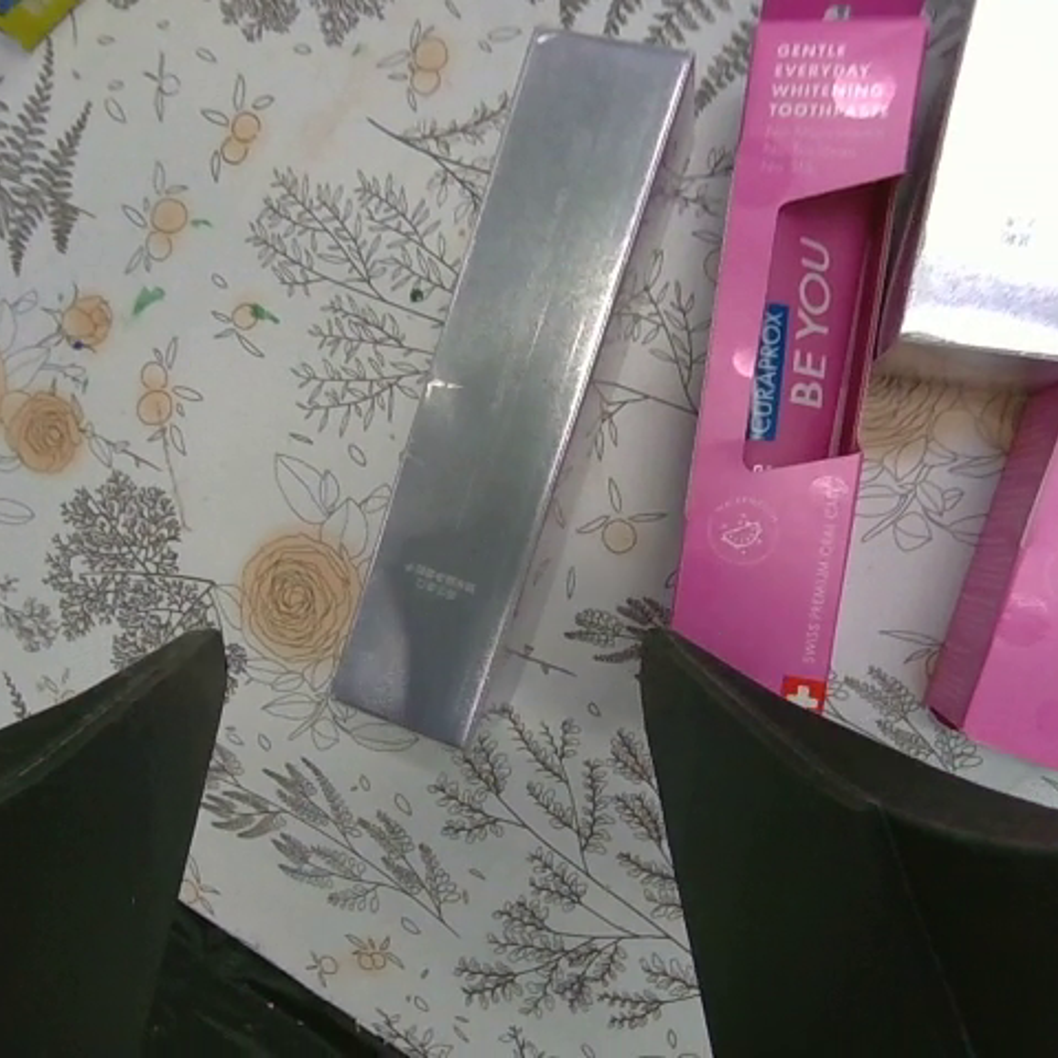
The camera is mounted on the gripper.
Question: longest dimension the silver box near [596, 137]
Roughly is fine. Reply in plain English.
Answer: Best guess, 6 inches.

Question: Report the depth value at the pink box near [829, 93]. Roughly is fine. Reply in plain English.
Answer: Around 8 inches.

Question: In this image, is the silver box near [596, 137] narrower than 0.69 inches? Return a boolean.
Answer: False

